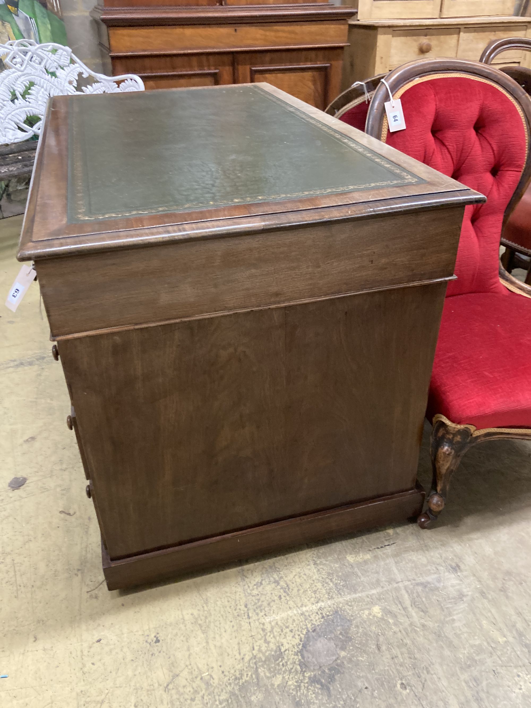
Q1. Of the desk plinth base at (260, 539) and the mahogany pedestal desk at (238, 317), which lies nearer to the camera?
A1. the mahogany pedestal desk

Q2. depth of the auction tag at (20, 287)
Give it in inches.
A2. 54.2 inches

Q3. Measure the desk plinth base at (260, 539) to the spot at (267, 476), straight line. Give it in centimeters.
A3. 14.4 centimeters

